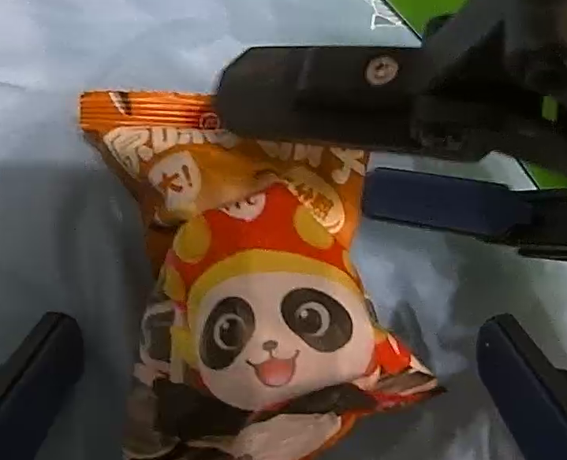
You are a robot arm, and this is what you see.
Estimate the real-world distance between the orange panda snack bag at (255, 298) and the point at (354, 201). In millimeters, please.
The actual distance between the orange panda snack bag at (255, 298) and the point at (354, 201) is close to 37 mm.

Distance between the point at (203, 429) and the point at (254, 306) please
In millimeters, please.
From the point at (203, 429) to the point at (254, 306) it is 27 mm.

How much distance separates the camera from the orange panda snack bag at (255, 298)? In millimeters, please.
The image puts the orange panda snack bag at (255, 298) at a depth of 90 mm.

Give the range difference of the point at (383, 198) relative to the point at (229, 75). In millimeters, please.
The range offset of the point at (383, 198) beyond the point at (229, 75) is 74 mm.

